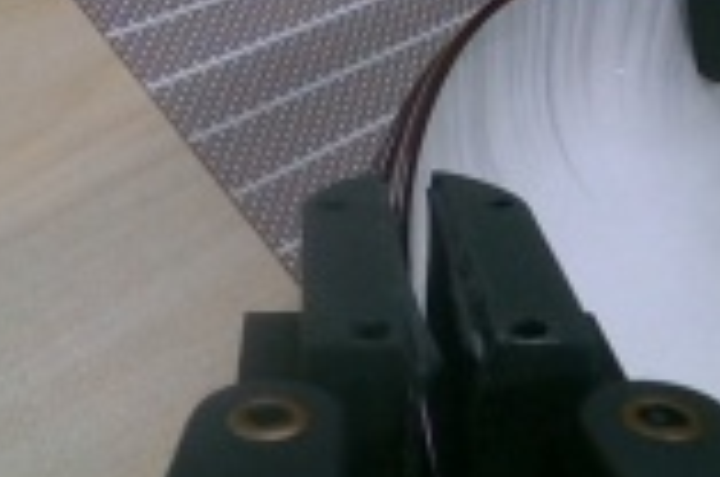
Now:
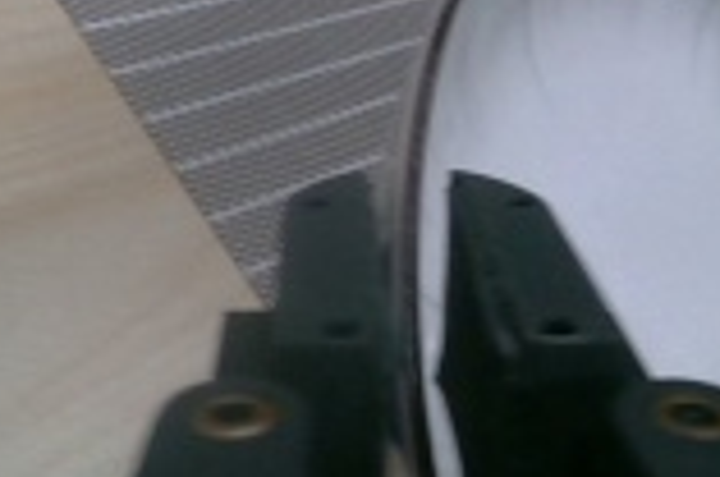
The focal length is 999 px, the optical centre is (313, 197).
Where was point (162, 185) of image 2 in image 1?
[63, 7]
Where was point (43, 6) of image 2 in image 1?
out of view
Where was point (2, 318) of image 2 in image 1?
out of view
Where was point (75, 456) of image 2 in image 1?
out of view
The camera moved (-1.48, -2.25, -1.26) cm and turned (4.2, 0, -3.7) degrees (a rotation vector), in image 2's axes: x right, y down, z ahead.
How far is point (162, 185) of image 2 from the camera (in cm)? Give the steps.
In image 1: (63, 7)
Lens distortion: small
Without the rotation = (63, 7) rotated by (-4.2, 0, 3.7) degrees = (76, 66)
Shift in y = 66 - 185 = -119 px
Pixels from centre = 66 - 197 = -131 px
Depth = (focal length · move down - pixels from centre · move ahead) / shift = (999 · (-2.25) - (-131) · (-1.26)) / (-119) = (-2247.75 - 165.06) / (-119) = -2412.81 / (-119) = 20.3 cm
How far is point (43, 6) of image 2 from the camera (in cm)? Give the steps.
In image 1: out of view, so can't triangulate
Estimated depth ≈ 20.8 cm
